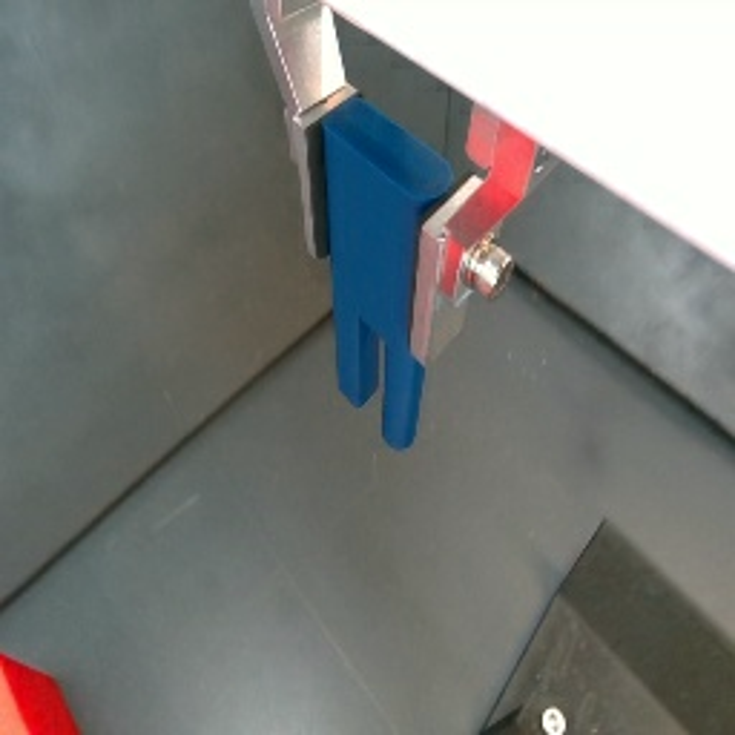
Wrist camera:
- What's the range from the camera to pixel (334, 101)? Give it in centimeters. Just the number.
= 12.7
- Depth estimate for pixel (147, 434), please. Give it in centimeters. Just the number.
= 27.6
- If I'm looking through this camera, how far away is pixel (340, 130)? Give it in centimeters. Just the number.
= 12.1
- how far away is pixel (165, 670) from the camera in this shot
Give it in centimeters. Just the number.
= 23.4
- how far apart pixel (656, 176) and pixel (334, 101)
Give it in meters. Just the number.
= 0.088
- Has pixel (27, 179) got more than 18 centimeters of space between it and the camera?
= yes
